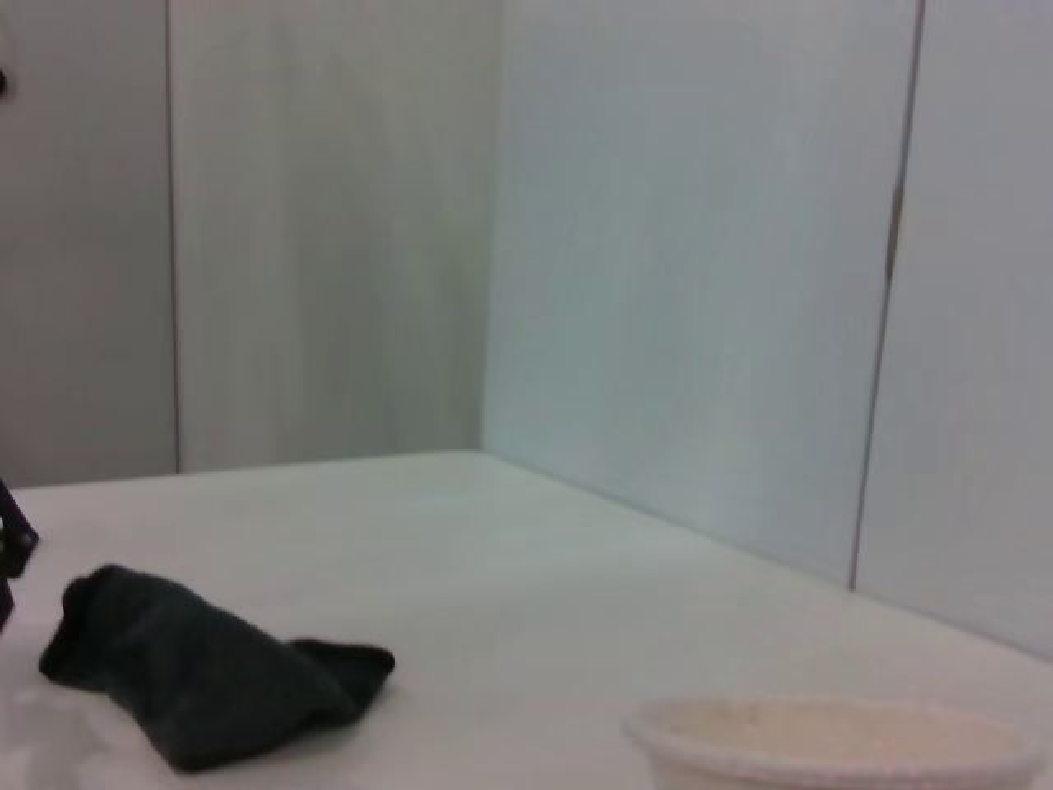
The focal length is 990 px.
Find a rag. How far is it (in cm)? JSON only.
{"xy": [198, 672], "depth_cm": 34.3}
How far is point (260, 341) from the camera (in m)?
1.287
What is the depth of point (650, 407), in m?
0.667
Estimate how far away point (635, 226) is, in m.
0.663
